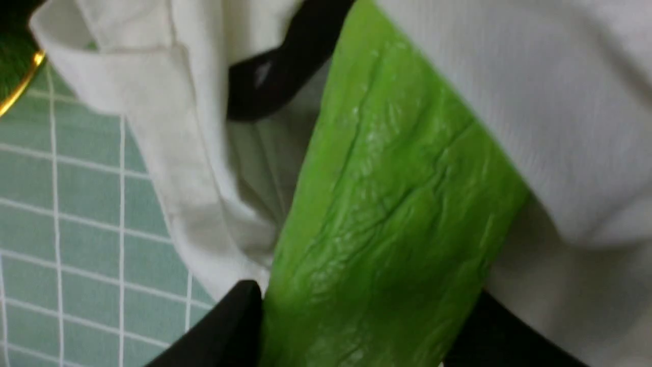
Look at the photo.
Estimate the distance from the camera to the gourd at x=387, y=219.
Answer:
3 inches
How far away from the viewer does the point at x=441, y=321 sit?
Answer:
3 inches
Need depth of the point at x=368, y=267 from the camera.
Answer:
3 inches
